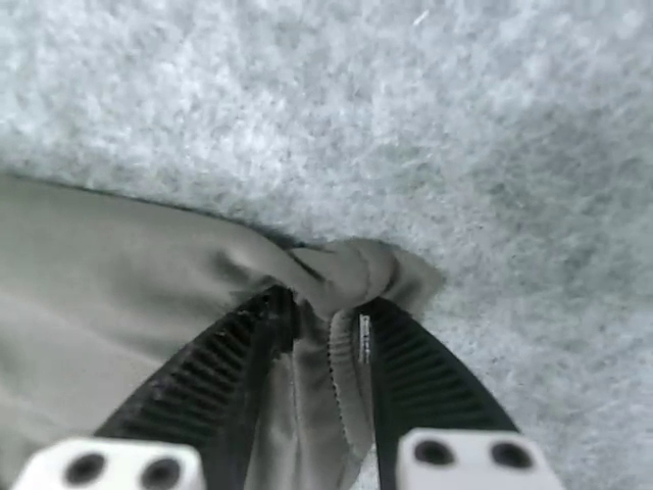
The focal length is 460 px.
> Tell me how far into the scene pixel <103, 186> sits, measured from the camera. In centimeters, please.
about 11.0 centimeters
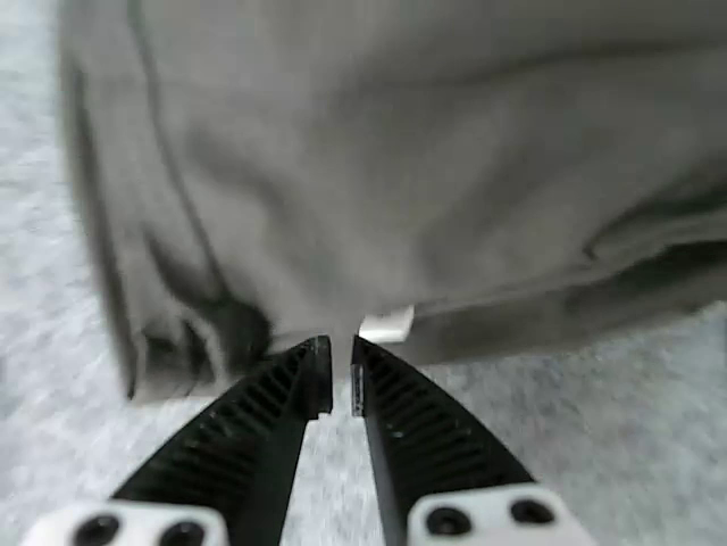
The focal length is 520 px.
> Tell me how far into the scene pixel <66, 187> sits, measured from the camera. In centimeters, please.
about 17.1 centimeters
